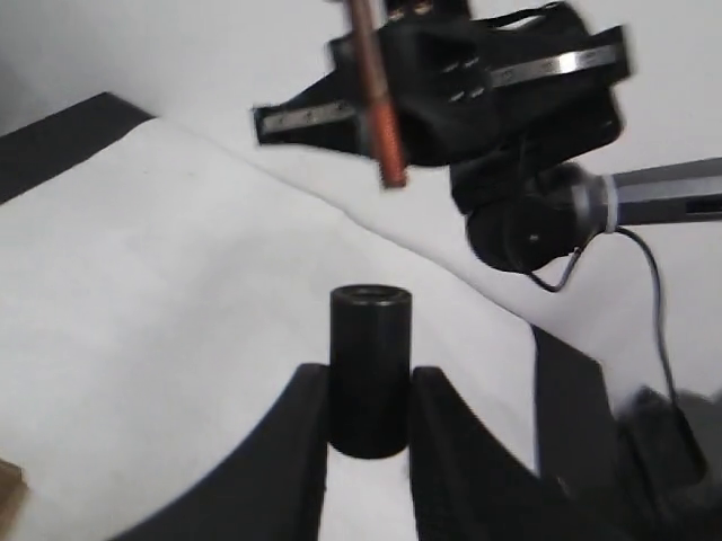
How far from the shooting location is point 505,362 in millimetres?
710

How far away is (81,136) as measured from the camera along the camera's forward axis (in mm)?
653

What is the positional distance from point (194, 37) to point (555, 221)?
1.689 feet

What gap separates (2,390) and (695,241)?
28.21 inches

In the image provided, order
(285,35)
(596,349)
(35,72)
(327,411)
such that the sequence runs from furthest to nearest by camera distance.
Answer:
(596,349)
(35,72)
(285,35)
(327,411)

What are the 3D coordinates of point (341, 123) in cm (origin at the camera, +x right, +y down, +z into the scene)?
(-0.8, -4.8, 21.6)

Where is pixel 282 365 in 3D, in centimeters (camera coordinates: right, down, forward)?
(-7.7, 11.6, 54.2)

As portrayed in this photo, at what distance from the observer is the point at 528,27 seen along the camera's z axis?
0.729 feet

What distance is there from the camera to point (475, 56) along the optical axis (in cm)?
21.6

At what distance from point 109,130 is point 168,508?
2.313ft

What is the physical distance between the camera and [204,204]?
667mm

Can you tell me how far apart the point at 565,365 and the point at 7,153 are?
0.718 m

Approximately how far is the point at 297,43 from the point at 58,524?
51.3 centimetres

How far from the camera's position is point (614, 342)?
0.801 meters

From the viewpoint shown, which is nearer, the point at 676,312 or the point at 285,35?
the point at 285,35

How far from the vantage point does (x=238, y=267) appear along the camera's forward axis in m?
0.615

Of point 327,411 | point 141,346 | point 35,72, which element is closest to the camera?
point 327,411

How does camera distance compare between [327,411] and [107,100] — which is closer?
[327,411]

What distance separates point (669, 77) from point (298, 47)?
390 mm

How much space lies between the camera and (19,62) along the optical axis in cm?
72.5

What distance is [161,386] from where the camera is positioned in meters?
0.468

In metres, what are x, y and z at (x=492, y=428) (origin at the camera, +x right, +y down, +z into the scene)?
(0.142, 0.199, 0.609)
